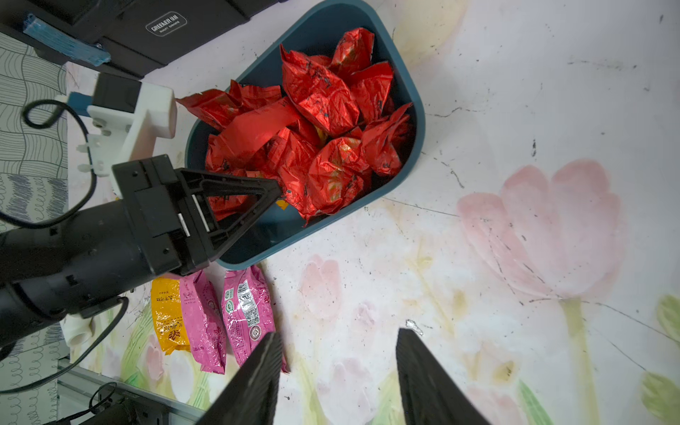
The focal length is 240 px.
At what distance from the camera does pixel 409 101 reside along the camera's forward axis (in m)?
0.17

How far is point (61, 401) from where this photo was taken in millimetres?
526

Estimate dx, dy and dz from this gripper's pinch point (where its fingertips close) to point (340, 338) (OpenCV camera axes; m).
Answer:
(0.004, 0.081, 0.162)

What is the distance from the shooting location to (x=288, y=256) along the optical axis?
29.0 centimetres

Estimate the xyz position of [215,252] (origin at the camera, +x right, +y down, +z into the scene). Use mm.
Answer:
(-86, 30, 170)

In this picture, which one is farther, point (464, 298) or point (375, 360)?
point (375, 360)

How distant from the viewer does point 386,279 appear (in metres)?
0.24

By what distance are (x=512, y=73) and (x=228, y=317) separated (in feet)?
1.21

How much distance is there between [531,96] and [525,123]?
0.81 inches

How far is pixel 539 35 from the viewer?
0.19 meters

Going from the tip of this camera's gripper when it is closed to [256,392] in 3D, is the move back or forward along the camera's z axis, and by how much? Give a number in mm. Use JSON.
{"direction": "back", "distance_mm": 27}

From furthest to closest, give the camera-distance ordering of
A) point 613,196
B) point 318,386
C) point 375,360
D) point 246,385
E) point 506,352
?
point 318,386
point 375,360
point 506,352
point 613,196
point 246,385

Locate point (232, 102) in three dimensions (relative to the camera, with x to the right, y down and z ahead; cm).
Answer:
(-9.9, -9.4, 22.7)

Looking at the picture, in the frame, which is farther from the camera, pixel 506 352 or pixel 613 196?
pixel 506 352

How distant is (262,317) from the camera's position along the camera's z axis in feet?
0.92

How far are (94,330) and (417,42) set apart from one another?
731mm

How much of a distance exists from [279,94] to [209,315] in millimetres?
261

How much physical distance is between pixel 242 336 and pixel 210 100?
0.791 feet

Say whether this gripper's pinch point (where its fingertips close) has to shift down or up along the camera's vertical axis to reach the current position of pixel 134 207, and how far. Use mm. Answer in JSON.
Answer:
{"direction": "up", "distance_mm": 51}

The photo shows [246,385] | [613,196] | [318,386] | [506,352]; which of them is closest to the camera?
[246,385]

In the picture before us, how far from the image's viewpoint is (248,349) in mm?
273

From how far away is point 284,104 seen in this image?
0.728ft

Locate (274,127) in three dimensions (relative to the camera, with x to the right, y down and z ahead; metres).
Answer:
(-0.055, -0.066, 0.210)

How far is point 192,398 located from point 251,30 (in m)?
0.50

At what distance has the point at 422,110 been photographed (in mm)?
165

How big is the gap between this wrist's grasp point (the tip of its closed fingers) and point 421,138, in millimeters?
132
